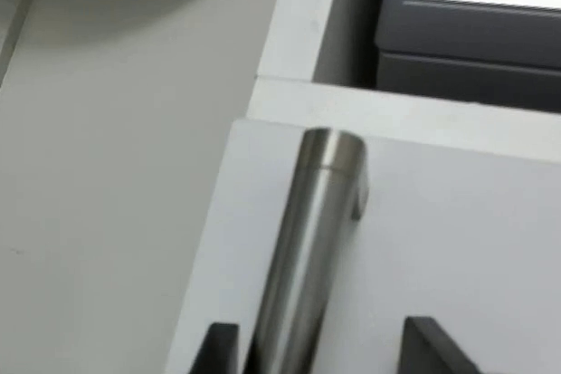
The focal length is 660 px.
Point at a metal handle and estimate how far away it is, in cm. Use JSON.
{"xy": [301, 273], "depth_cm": 17.2}
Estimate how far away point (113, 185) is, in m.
0.713
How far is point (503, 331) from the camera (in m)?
0.180
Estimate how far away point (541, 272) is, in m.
0.182
